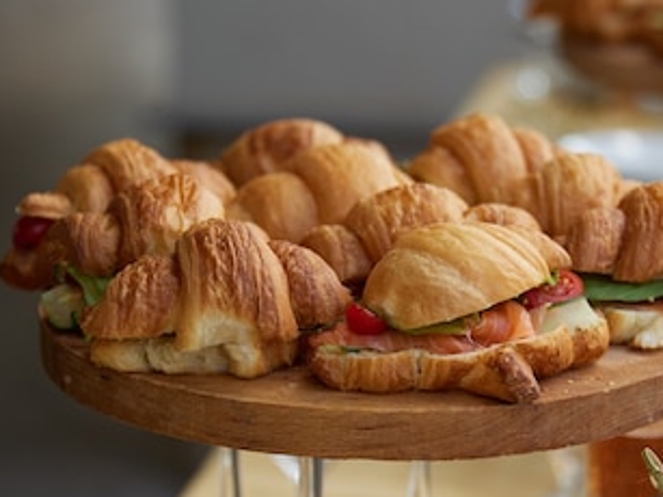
* **range to the croissant sandwich at (463,316) (feet):** 4
